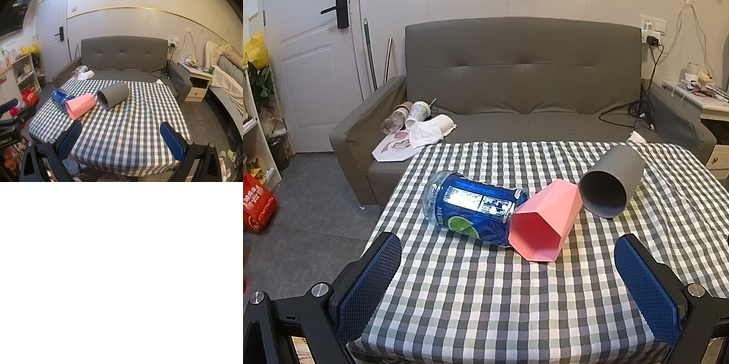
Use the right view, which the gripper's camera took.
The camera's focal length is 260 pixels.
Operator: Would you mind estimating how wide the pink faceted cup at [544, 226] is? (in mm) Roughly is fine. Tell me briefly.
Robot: 58mm, roughly.
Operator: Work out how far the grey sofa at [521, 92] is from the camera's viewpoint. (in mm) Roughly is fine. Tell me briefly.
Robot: Looks like 1180mm.
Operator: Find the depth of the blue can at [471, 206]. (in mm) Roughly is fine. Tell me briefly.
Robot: 271mm.
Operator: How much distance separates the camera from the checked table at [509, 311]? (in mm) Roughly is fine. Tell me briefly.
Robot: Maybe 221mm.
